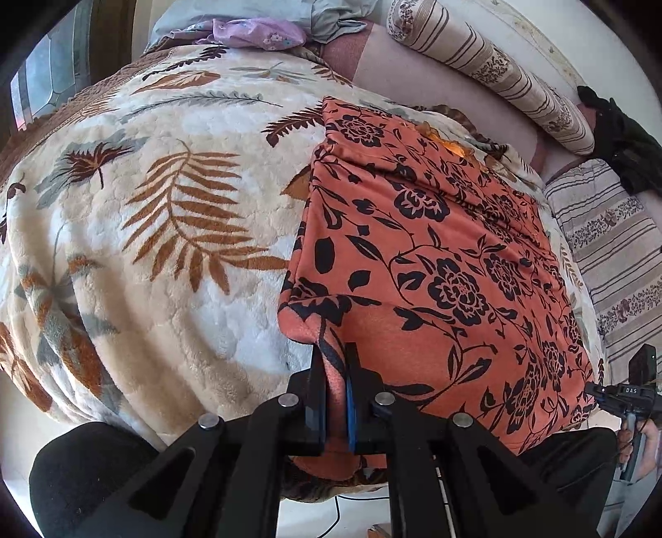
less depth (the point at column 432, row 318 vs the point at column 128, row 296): the point at column 128, row 296
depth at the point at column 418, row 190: 271 mm
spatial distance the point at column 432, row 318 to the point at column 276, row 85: 427 mm
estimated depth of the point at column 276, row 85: 326 mm
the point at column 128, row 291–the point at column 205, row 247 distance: 63 mm
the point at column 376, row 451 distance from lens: 64 mm
